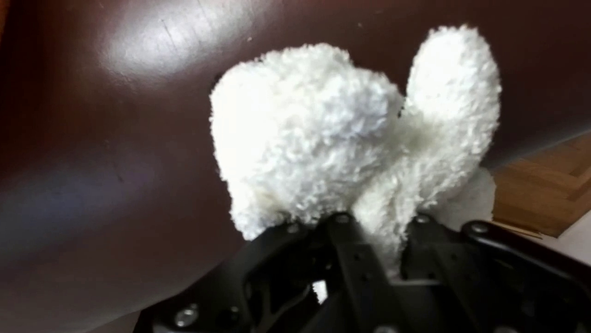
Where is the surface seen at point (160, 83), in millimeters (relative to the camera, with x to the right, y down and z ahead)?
(-79, -49, 195)

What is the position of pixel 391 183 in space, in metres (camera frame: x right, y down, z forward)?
(0.036, 0.006, 0.130)

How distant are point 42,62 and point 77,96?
1.05 inches

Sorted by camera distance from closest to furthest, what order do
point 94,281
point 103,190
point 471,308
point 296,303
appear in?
point 471,308 < point 296,303 < point 103,190 < point 94,281

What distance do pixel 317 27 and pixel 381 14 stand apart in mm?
33

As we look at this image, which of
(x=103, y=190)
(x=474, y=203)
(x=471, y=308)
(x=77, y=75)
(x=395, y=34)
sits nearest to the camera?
(x=471, y=308)

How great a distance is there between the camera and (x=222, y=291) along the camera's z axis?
0.296ft

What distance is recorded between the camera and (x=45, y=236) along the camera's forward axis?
0.779 ft

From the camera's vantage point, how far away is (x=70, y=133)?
20.9 centimetres

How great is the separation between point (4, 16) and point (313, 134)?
0.197m

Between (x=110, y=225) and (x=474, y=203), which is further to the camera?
(x=110, y=225)

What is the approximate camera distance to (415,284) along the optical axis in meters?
0.096

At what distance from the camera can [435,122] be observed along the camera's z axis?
0.132 metres

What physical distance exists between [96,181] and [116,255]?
6.0 cm

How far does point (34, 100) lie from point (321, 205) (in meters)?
0.192

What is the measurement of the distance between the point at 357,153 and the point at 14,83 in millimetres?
213

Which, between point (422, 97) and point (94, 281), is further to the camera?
point (94, 281)

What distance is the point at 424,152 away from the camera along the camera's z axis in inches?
5.19

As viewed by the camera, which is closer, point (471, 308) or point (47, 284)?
point (471, 308)

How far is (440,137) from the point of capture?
0.431 feet

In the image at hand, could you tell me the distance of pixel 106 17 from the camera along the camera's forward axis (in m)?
0.186

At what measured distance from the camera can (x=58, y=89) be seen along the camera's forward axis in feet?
0.660

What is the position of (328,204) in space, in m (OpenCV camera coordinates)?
(0.012, 0.014, 0.128)
